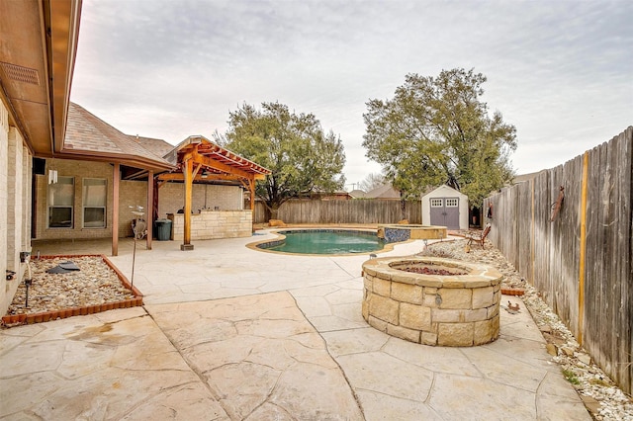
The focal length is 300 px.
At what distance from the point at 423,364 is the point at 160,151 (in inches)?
519

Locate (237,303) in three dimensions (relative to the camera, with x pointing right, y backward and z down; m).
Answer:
(-0.98, -3.73, 1.16)

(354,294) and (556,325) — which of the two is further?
(354,294)

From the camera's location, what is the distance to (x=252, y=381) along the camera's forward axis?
2.04m

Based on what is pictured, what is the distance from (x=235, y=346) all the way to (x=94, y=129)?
7337 mm

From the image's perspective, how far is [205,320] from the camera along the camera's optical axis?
124 inches

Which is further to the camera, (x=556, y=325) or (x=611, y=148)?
(x=556, y=325)

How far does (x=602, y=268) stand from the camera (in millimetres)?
2254

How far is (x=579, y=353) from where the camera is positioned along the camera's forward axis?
251 centimetres

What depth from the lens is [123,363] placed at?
2273mm

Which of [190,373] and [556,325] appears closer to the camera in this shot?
[190,373]

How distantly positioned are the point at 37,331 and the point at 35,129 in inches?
118

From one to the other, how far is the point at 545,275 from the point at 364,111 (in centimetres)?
1789

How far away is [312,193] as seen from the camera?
20.7 metres

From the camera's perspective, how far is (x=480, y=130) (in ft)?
57.1

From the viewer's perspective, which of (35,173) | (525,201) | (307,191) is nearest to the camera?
(525,201)

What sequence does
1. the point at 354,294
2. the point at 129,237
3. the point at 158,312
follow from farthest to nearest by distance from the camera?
the point at 129,237
the point at 354,294
the point at 158,312

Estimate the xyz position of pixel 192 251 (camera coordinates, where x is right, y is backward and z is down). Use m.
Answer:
(-3.29, -7.96, 1.09)

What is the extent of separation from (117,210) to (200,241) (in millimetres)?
3406

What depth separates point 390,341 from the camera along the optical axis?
2742mm

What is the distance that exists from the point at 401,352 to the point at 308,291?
79.0 inches

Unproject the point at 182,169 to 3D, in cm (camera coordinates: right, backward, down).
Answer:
(-423, -948, -130)

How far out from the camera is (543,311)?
359 cm
